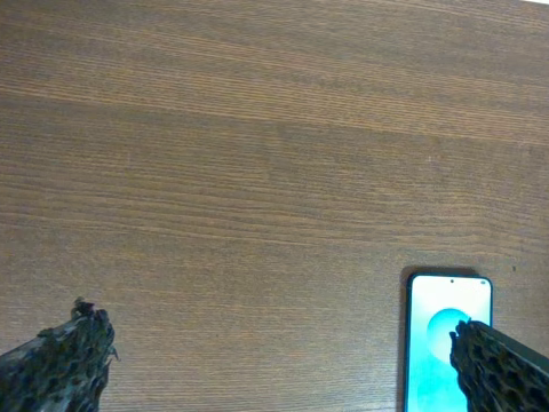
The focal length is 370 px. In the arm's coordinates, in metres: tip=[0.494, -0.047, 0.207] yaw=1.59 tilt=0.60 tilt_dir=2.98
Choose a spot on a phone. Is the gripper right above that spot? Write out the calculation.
Phone: pixel (451, 298)
Going straight down, the gripper lands at: (255, 281)
Gap right in the picture ≈ 0.169 m
Gap up in the picture ≈ -0.014 m
Picture right, in the arm's axes = (cos(yaw), sin(yaw)) = (cos(1.59), sin(1.59)) = (-0.019, 1.000)
Picture up, in the arm's axes = (-sin(yaw), cos(yaw)) = (-1.000, -0.019)
Move = gap right * picture right + gap up * picture up = 0.169 * (-0.019, 1.000) + (-0.014) * (-1.000, -0.019) = (0.011, 0.169) m
Goal = tip + move = (0.494, -0.047) + (0.011, 0.169) = (0.505, 0.122) m
Length of the move = sqrt(0.011^2 + 0.169^2) = 0.169 m
Lined up (within 0.02 m)? 0.169 >= 0.02, so no
